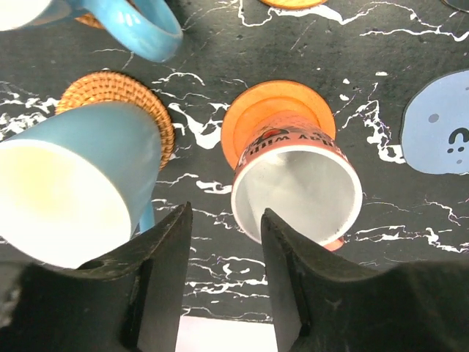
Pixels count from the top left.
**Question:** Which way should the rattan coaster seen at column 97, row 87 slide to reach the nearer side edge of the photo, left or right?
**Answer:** left

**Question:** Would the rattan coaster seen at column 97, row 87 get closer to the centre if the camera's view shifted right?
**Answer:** no

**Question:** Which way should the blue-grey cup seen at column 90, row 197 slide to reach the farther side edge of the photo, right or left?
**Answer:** right

